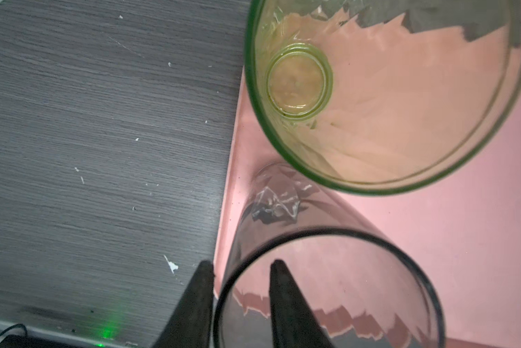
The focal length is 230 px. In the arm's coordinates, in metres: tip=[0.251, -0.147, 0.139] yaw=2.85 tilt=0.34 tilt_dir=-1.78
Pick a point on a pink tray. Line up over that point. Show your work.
Pink tray: pixel (479, 228)
Spot straight below the gripper: (241, 180)
Gap right in the picture ≈ 0.228 m
Gap up in the picture ≈ -0.042 m
Picture right, in the arm's axes = (cos(yaw), sin(yaw)) = (cos(2.85), sin(2.85)) = (-0.958, 0.287)
Picture up, in the arm's axes = (-sin(yaw), cos(yaw)) = (-0.287, -0.958)
Move = gap right × picture right + gap up × picture up = 0.228 × (-0.958, 0.287) + (-0.042) × (-0.287, -0.958) = (-0.206, 0.106) m
New position = tip + move = (0.251, -0.147) + (-0.206, 0.106) = (0.045, -0.041) m
Distance to move = √((-0.206)² + 0.106²) = 0.232 m
Already lined up (within 0.02 m)? 0.232 ≥ 0.02, so no
